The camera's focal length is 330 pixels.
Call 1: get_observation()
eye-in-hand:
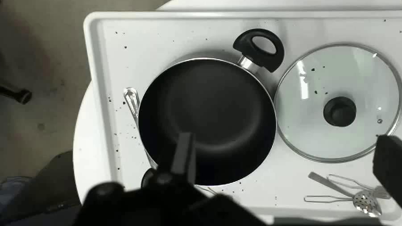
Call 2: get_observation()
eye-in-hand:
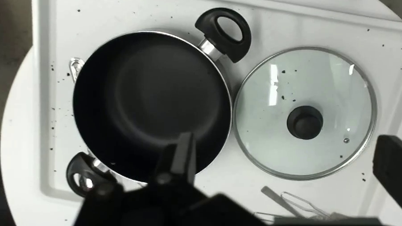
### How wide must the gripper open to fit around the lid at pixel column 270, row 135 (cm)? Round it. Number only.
25

